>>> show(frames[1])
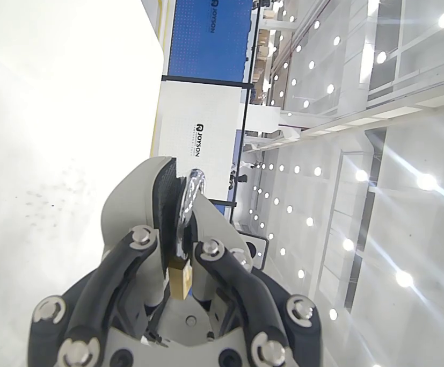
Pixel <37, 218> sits 0.7 feet from the camera.
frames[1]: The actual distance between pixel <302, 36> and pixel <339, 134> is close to 10.2 feet.
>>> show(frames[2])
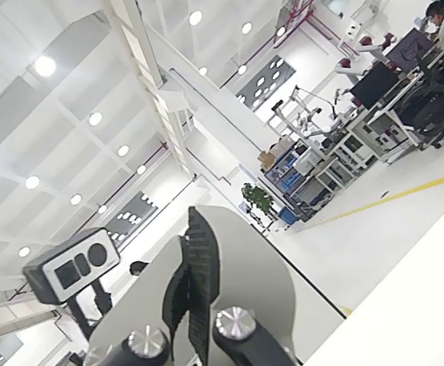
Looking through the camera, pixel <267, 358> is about 0.3 feet away.
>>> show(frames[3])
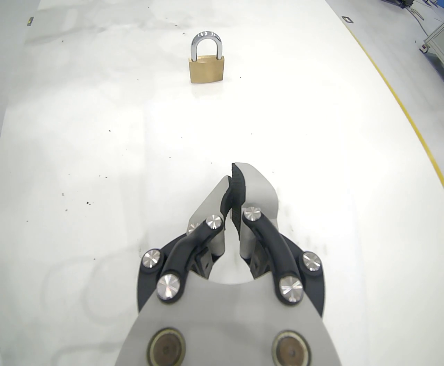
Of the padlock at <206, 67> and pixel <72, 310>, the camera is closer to pixel <72, 310>.
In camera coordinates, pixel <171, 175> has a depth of 0.6 feet.
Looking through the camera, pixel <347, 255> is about 0.6 feet away.
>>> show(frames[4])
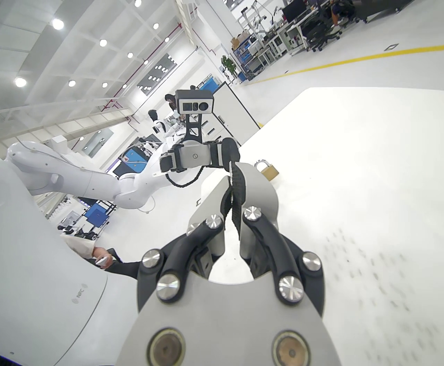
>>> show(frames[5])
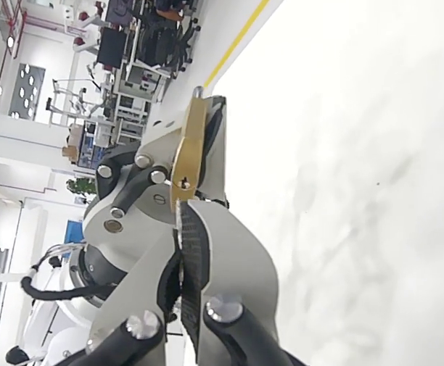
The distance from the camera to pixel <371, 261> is 0.9 feet.
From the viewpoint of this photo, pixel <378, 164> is 1.0 feet away.
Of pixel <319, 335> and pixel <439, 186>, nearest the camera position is pixel <439, 186>.
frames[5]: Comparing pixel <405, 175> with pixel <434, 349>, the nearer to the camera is pixel <434, 349>.
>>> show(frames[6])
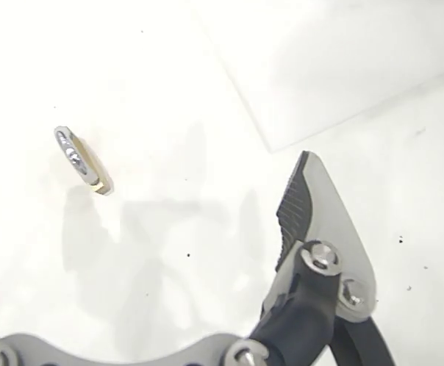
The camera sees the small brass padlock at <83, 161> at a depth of 0.6 feet.
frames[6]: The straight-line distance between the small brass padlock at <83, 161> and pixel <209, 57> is 0.4 feet.
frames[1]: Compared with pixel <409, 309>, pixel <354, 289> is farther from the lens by 4.2 feet.
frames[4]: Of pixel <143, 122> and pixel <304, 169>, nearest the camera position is pixel <304, 169>.
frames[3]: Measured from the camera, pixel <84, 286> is 0.5 feet away.
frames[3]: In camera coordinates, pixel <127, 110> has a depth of 0.7 feet.
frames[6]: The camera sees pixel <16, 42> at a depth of 0.8 feet.
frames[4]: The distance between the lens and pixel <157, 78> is 19.8 feet.
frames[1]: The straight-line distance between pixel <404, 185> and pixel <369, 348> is 11.5 feet.
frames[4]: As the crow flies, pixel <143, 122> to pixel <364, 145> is 24.1 feet.
